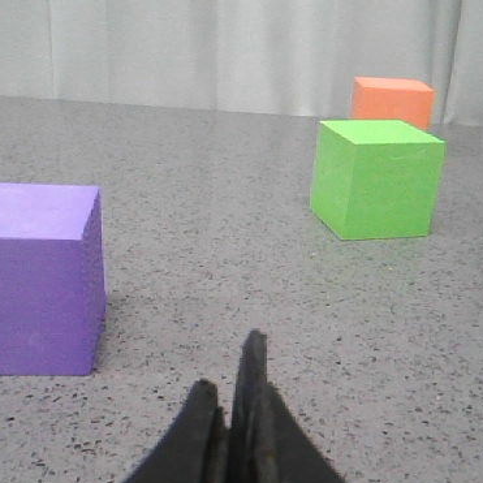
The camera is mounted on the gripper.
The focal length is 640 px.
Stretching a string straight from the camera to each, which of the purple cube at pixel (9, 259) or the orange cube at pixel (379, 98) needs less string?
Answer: the purple cube
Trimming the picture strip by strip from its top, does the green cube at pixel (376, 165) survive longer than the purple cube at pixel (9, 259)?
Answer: no
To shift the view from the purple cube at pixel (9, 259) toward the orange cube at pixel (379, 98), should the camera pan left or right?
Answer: right
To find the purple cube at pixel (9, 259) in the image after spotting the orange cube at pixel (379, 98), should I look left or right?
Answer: left
